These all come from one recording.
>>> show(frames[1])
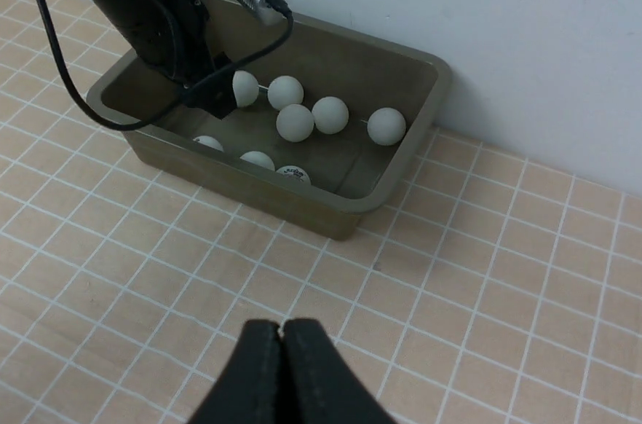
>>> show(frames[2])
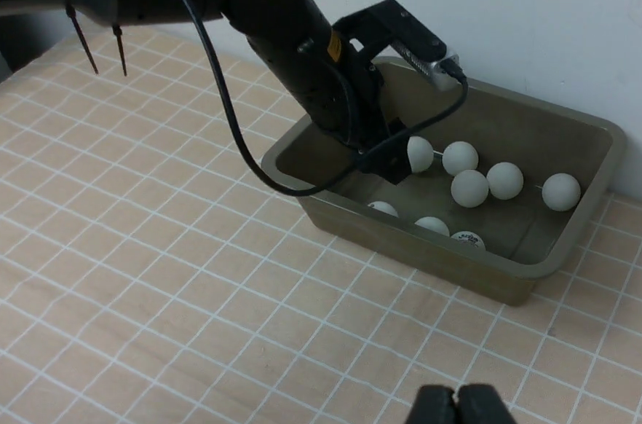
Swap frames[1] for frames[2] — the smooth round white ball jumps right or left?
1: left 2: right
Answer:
2
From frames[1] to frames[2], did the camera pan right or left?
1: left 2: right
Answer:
1
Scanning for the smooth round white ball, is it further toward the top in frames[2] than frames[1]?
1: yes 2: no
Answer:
2
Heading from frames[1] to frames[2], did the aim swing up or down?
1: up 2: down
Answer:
1
